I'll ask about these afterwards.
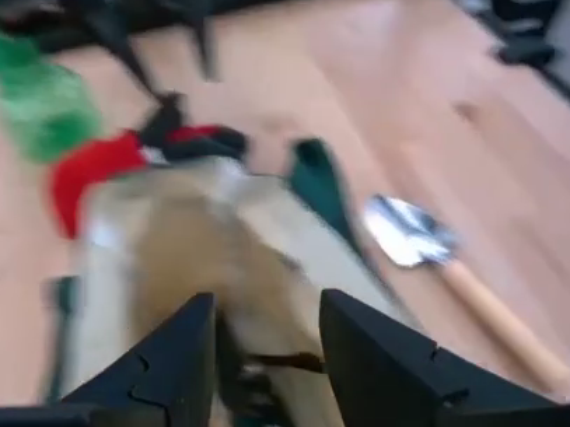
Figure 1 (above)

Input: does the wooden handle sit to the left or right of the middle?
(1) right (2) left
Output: (1)
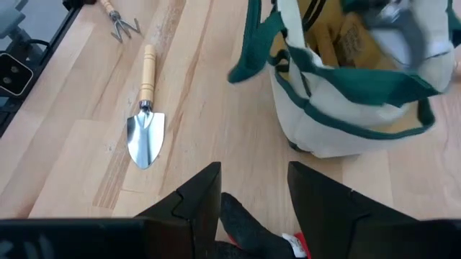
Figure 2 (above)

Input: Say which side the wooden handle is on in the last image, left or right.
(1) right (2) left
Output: (2)
